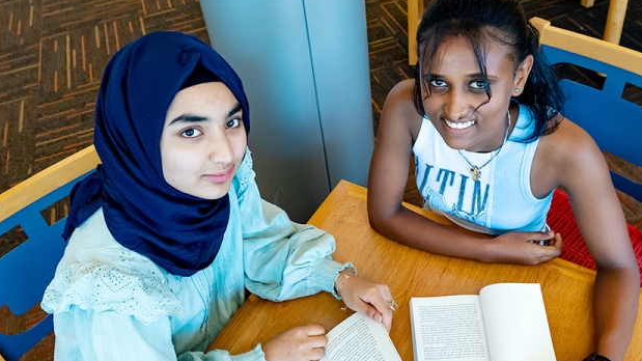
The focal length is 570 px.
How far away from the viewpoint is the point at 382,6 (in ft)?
10.7

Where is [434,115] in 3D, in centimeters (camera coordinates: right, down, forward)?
(22, -12, 109)

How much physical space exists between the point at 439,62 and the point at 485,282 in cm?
41

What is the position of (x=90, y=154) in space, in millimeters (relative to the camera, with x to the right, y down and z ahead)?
(-467, -54, 1163)

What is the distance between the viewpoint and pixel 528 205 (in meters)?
1.22

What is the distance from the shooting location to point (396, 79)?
2773 mm

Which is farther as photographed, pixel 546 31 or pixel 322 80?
pixel 322 80

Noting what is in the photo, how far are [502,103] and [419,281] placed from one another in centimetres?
36

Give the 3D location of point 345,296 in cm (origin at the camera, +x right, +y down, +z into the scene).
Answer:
(5, 21, 104)

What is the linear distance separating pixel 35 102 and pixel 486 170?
2.56 metres

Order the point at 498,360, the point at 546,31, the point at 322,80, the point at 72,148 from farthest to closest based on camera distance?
the point at 72,148, the point at 322,80, the point at 546,31, the point at 498,360

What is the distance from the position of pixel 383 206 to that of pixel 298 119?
21.3 inches

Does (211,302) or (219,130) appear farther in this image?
(211,302)

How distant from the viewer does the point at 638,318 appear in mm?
974

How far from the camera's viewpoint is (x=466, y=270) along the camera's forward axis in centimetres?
108

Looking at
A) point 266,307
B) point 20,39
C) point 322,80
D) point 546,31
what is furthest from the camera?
point 20,39

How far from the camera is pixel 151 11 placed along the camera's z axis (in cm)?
341

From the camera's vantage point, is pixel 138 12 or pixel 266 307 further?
pixel 138 12

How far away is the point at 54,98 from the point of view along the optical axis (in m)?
2.96

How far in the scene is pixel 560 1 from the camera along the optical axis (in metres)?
3.09

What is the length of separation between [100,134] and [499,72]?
691 mm

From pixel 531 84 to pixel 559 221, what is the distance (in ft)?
1.73

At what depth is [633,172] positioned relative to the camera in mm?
2229
